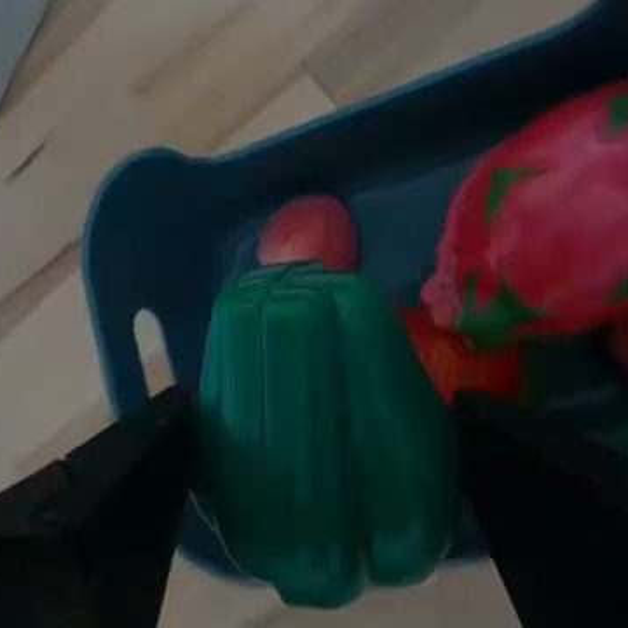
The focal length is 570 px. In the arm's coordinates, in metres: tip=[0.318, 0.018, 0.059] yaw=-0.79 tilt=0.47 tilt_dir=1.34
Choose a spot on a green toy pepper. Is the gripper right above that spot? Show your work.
Green toy pepper: pixel (318, 375)
Going straight down, the gripper lands at: (323, 417)
Gap right in the image ≈ 0.004 m
Gap up in the image ≈ 0.010 m
Image right, in the arm's axes = (cos(yaw), sin(yaw)) = (cos(-0.79), sin(-0.79)) = (0.704, -0.710)
Image up, in the arm's axes = (-sin(yaw), cos(yaw)) = (0.710, 0.704)
Move = gap right × image right + gap up × image up = 0.004 × (0.704, -0.710) + 0.010 × (0.710, 0.704) = (0.010, 0.004) m
Target = tip + move = (0.318, 0.018) + (0.010, 0.004) = (0.328, 0.022) m
Distance to move = √(0.010² + 0.004²) = 0.011 m
Lined up (within 0.02 m)? 0.011 < 0.02, so yes
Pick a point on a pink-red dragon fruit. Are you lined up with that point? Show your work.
Pink-red dragon fruit: pixel (583, 201)
Going straight down, the gripper lands at: (323, 417)
Gap right in the image ≈ 0.051 m
Gap up in the image ≈ 0.043 m
Image right, in the arm's axes = (cos(yaw), sin(yaw)) = (cos(-0.79), sin(-0.79)) = (0.704, -0.710)
Image up, in the arm's axes = (-sin(yaw), cos(yaw)) = (0.710, 0.704)
Move = gap right × image right + gap up × image up = 0.051 × (0.704, -0.710) + 0.043 × (0.710, 0.704) = (0.066, -0.006) m
Target = tip + move = (0.318, 0.018) + (0.066, -0.006) = (0.384, 0.012) m
Distance to move = √(0.066² + (-0.006)²) = 0.066 m
Lined up (within 0.02 m)? 0.066 ≥ 0.02, so no
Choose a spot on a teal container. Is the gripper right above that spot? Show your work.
Teal container: pixel (119, 227)
Going straight down, the gripper lands at: (323, 417)
Gap right in the image ≈ -0.054 m
Gap up in the image ≈ 0.044 m
Image right, in the arm's axes = (cos(yaw), sin(yaw)) = (cos(-0.79), sin(-0.79)) = (0.704, -0.710)
Image up, in the arm's axes = (-sin(yaw), cos(yaw)) = (0.710, 0.704)
Move = gap right × image right + gap up × image up = -0.054 × (0.704, -0.710) + 0.044 × (0.710, 0.704) = (-0.007, 0.069) m
Target = tip + move = (0.318, 0.018) + (-0.007, 0.069) = (0.311, 0.087) m
Distance to move = √((-0.007)² + 0.069²) = 0.069 m
Lined up (within 0.02 m)? 0.069 ≥ 0.02, so no
